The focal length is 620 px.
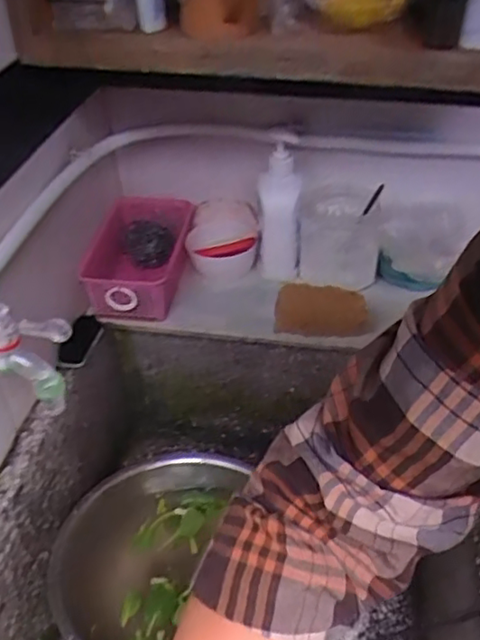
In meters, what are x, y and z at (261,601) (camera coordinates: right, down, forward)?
(0.011, 0.144, 0.301)

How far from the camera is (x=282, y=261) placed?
0.840 m

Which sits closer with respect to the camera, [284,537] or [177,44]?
[284,537]

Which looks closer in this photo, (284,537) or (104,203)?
(284,537)

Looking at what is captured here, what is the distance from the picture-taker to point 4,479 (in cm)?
60.0

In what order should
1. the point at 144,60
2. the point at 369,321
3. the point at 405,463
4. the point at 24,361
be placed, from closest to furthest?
1. the point at 405,463
2. the point at 24,361
3. the point at 144,60
4. the point at 369,321

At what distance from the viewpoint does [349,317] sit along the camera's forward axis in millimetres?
762

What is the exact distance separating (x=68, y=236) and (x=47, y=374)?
0.309 metres

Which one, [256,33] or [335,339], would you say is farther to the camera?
[335,339]

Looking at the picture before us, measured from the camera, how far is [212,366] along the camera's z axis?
2.787ft

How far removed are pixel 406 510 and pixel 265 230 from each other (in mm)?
553

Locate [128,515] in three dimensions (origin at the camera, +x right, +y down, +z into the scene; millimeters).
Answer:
(-136, 239, 737)

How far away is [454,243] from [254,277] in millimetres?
264

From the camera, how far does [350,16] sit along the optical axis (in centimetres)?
61.8

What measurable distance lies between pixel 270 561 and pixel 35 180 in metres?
0.497

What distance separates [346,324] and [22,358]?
412 mm

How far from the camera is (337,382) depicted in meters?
0.341

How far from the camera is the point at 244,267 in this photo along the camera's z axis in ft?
2.878

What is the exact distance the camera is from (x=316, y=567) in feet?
1.003

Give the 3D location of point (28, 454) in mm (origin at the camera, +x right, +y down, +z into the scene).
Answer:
(-216, 138, 630)

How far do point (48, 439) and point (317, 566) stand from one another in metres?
0.427

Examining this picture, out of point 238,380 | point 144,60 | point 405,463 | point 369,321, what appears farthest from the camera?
point 238,380

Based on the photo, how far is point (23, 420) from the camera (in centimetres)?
65.9
